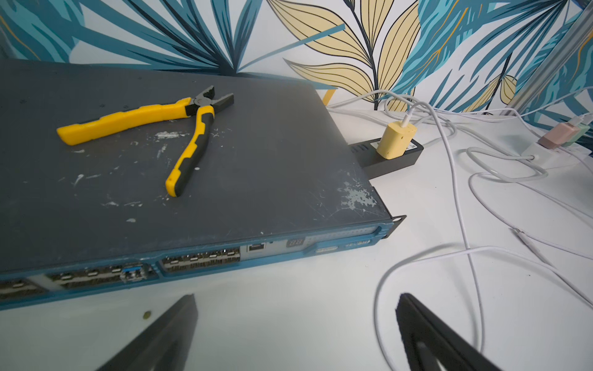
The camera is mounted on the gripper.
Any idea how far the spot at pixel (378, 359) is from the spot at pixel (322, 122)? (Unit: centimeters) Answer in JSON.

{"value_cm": 25.7}

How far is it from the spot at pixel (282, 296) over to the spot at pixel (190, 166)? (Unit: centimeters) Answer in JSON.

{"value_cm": 13.8}

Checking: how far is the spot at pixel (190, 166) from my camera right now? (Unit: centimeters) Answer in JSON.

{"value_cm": 19.0}

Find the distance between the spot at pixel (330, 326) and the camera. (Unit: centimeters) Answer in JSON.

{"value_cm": 17.4}

